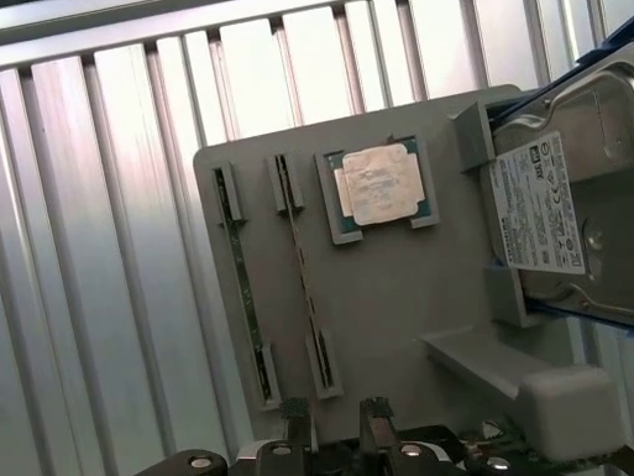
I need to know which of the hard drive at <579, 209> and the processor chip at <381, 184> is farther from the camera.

processor chip

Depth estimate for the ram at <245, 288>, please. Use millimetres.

283

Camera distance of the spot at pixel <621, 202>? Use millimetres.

180

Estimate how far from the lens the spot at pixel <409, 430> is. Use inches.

10.8

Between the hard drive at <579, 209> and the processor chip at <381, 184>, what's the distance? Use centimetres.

11.1

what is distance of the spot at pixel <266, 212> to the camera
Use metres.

0.297

